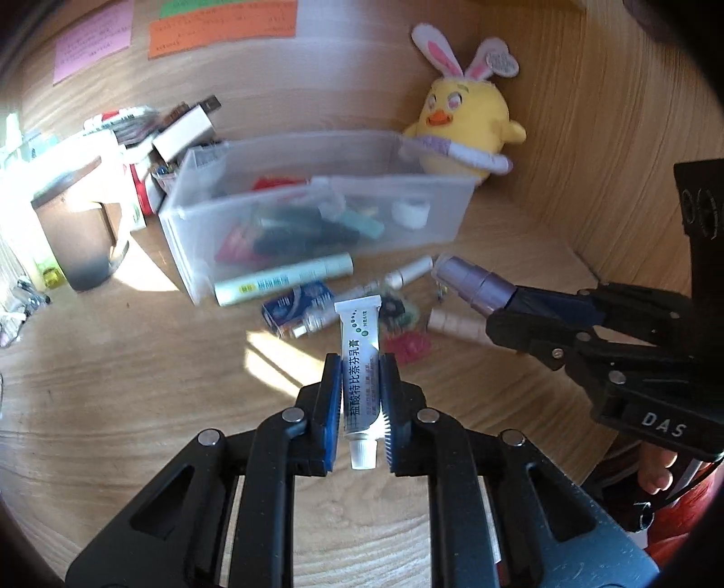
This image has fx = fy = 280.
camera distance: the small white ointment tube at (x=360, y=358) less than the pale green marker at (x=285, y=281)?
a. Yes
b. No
a. Yes
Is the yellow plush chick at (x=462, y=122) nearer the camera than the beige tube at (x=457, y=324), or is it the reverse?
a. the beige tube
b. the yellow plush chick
a. the beige tube
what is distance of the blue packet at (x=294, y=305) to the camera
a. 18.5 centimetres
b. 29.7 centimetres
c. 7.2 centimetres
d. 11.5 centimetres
a. 18.5 centimetres
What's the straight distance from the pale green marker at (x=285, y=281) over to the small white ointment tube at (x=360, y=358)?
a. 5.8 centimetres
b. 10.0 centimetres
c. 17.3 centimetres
b. 10.0 centimetres
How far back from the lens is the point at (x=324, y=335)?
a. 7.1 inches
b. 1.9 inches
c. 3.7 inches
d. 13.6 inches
a. 7.1 inches
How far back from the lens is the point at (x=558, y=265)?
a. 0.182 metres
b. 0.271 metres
b. 0.271 metres
